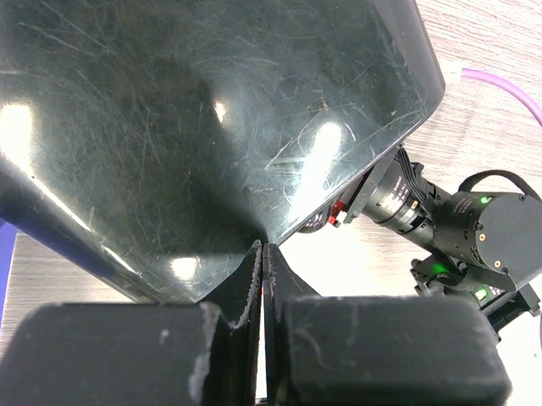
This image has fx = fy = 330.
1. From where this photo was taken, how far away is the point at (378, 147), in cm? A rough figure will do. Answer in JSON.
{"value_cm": 15}
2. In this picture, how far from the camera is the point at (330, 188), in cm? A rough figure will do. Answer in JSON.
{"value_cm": 14}
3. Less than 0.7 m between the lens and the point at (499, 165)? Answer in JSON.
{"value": true}
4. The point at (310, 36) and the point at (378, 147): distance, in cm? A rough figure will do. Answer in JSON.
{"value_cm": 6}
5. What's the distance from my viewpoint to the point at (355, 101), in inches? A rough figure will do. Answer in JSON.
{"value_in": 5}
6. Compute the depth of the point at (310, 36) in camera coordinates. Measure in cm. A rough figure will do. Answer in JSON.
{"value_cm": 12}
